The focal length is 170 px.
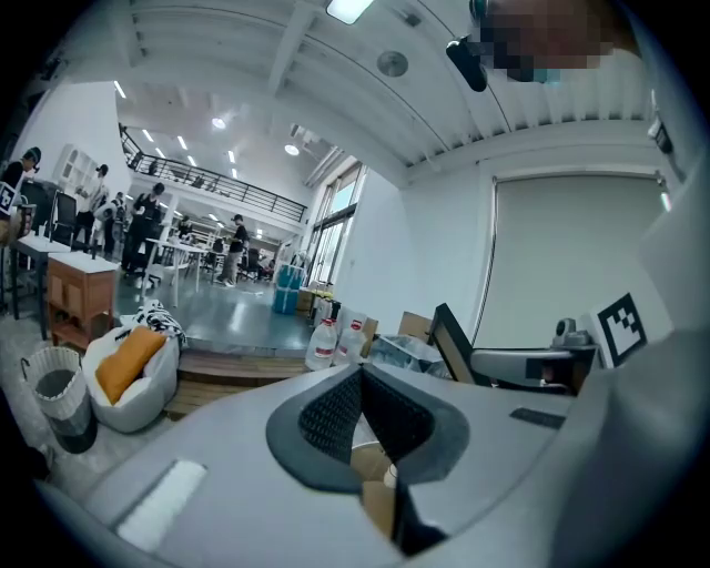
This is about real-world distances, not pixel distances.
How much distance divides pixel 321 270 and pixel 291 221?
3.49m

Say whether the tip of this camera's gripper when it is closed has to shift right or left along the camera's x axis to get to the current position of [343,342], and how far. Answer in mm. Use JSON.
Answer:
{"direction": "left", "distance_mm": 148}

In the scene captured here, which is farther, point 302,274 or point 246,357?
point 302,274

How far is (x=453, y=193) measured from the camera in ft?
4.97

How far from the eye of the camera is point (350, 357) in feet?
5.69

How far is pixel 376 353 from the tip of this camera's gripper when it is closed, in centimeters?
121.0

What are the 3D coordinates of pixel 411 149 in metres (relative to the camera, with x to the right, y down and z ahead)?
(0.680, -1.646, 1.704)

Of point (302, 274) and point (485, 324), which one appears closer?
point (485, 324)

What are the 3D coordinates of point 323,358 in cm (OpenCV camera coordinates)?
(-32.6, 77.0, 156.0)

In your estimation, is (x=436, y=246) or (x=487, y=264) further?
(x=436, y=246)

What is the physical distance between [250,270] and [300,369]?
17.692 feet

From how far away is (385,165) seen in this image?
1858 millimetres

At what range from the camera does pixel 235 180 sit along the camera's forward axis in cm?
523.0

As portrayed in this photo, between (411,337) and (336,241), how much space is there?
11.066ft

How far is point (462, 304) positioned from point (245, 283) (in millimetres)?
5333

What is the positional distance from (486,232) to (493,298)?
584mm

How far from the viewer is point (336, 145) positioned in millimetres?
1619

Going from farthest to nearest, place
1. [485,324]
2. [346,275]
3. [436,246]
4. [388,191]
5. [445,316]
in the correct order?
[346,275] > [388,191] > [436,246] > [485,324] > [445,316]

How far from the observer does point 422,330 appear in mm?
1471

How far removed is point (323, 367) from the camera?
1573 mm

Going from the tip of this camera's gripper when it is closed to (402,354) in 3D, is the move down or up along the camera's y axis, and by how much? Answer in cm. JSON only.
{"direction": "down", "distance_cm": 42.7}

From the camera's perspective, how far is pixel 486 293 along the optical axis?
1.29m

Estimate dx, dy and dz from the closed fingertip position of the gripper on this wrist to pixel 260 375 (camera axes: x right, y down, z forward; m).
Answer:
(-0.817, 0.740, 1.080)

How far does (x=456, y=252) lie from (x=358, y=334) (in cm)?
128.7

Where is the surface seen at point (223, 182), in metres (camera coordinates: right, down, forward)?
(-5.303, -3.975, 5.072)

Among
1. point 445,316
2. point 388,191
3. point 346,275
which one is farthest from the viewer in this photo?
point 346,275

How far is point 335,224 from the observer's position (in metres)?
4.64
